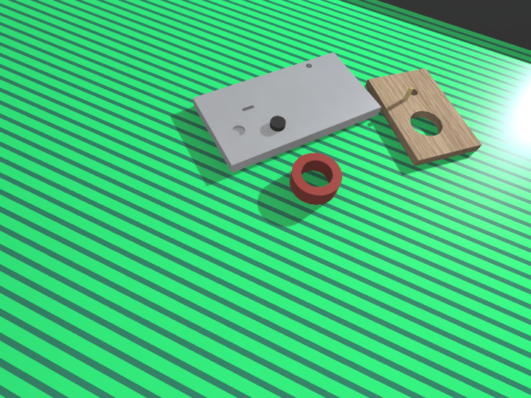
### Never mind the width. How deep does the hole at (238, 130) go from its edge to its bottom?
3 mm

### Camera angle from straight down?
30 deg

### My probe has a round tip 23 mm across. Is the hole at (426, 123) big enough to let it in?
Yes

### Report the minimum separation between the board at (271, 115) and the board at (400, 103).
7 mm

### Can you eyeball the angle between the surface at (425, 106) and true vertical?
90 deg

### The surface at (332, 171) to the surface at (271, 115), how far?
98 mm

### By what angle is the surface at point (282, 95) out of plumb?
90 deg

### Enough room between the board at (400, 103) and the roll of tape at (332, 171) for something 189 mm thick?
No

